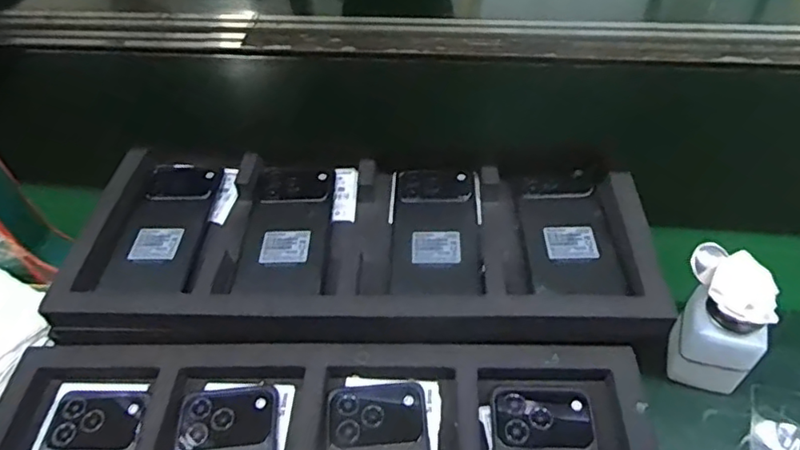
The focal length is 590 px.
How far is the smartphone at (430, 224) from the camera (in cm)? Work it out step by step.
Edge pixels: (437, 169), (437, 295)
Physical size parallel to the image plane ≈ 11.0 cm
Apparent size = 295 − 169 = 126 px
Distance from the camera = focal length × physical size / apparent size = 590 × 11.0 / 126 = 51.5 cm
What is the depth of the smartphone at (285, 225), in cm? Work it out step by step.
Edge pixels: (293, 168), (275, 293)
Physical size parallel to the image plane ≈ 11.2 cm
Apparent size = √((293 − 275)² + (293 − 168)²) = 126 px
Distance from the camera = focal length × physical size / apparent size = 590 × 11.2 / 126 = 52.4 cm
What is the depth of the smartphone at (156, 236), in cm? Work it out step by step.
Edge pixels: (190, 167), (137, 292)
Physical size parallel to the image plane ≈ 12.2 cm
Apparent size = √((190 − 137)² + (292 − 167)²) = 136 px
Distance from the camera = focal length × physical size / apparent size = 590 × 12.2 / 136 = 52.9 cm
